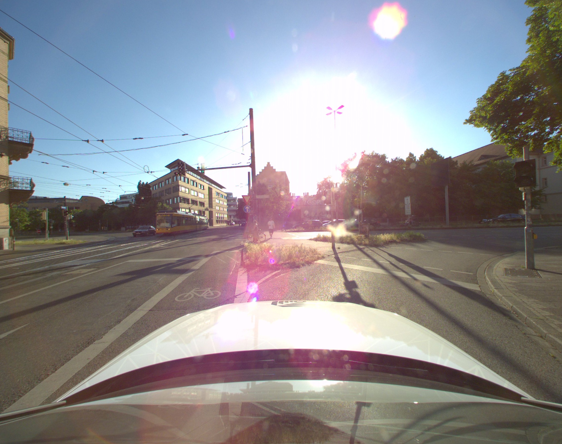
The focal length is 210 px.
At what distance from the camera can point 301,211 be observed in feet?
172

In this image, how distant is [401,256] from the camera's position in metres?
8.57

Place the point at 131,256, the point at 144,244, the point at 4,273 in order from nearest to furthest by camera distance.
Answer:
1. the point at 4,273
2. the point at 131,256
3. the point at 144,244

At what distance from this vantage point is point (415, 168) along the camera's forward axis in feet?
125

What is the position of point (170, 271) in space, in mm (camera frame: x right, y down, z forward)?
(-3509, 1549, 6901)

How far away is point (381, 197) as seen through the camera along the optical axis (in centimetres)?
4891

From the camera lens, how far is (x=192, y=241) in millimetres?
18276

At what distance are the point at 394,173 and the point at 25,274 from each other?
2199 inches

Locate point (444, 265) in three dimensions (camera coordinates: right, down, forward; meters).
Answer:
(5.35, 1.40, 6.91)

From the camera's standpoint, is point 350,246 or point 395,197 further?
point 395,197

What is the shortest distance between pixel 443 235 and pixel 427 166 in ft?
87.5

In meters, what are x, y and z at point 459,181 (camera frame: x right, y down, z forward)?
(34.09, -7.60, 39.91)

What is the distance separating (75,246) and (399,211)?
43.2 m

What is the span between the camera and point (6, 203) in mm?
15678

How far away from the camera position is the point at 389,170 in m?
50.9

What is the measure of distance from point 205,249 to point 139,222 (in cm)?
6667

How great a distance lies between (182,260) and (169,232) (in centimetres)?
2095

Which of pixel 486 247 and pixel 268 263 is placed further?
pixel 486 247

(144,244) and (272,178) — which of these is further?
(272,178)

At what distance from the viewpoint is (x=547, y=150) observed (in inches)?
424

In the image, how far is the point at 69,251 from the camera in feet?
45.7

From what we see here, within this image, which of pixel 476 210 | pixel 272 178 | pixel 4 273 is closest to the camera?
pixel 4 273

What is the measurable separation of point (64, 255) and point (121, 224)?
74.6 m
